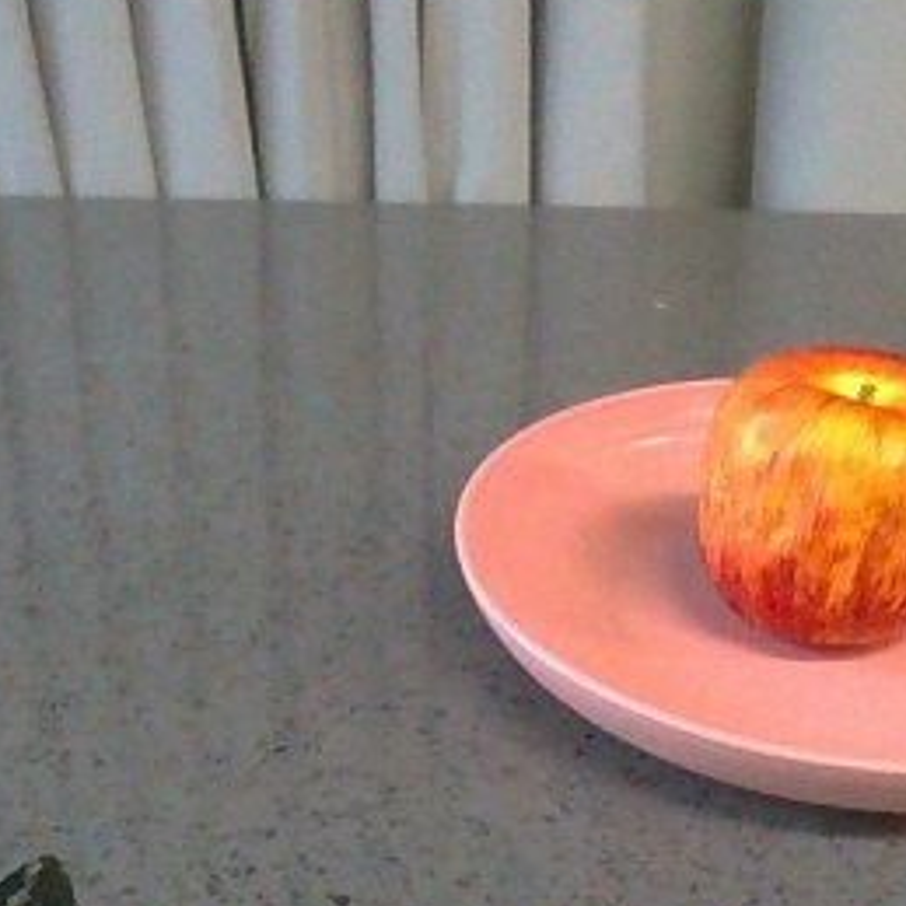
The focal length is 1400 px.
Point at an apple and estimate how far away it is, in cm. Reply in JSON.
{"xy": [848, 501], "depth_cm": 30.5}
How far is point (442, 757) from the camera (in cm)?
30.9
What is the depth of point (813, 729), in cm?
31.3
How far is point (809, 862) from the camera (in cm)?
28.1
